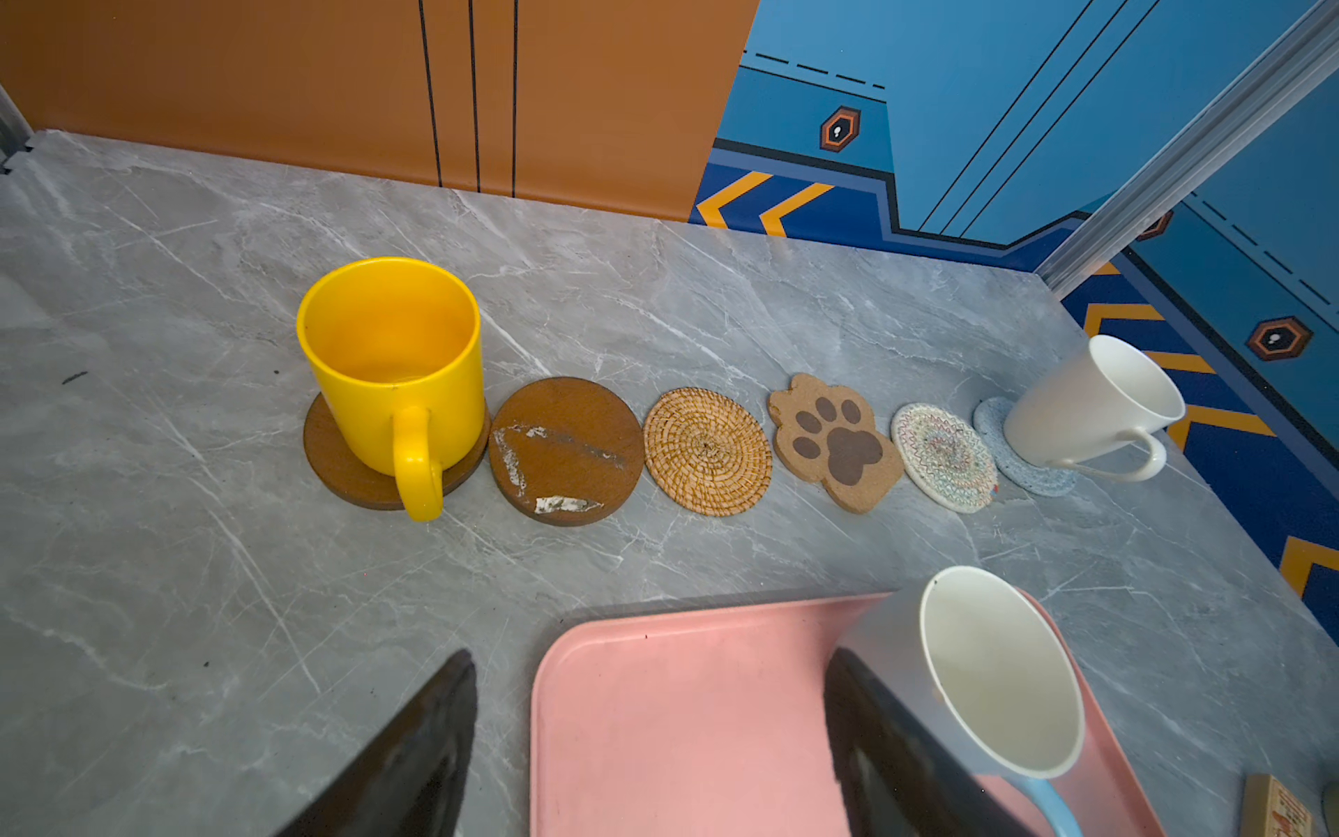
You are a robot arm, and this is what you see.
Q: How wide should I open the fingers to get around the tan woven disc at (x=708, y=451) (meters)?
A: Roughly 0.11 m.
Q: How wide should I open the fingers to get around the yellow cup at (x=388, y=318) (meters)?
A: Roughly 0.08 m.
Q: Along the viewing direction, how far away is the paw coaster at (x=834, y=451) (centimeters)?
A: Roughly 40 cm.
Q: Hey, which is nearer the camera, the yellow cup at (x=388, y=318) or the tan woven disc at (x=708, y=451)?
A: The yellow cup.
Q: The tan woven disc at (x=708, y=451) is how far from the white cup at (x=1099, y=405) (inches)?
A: Roughly 13 in.
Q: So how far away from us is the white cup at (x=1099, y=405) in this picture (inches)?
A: Roughly 15 in.
